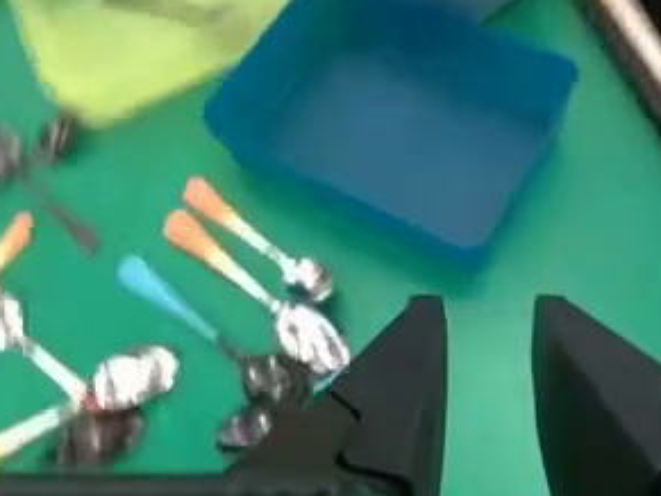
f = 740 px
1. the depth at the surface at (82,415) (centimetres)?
56.6 cm, roughly.
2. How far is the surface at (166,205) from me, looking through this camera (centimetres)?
It's roughly 63.8 cm from the lens.
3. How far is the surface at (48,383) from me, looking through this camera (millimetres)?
Approximately 589 mm.
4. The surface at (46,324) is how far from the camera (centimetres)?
Somewhere near 61.1 cm.
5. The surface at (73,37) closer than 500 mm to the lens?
no
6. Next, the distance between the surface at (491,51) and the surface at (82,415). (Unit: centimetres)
They're about 43.4 cm apart.
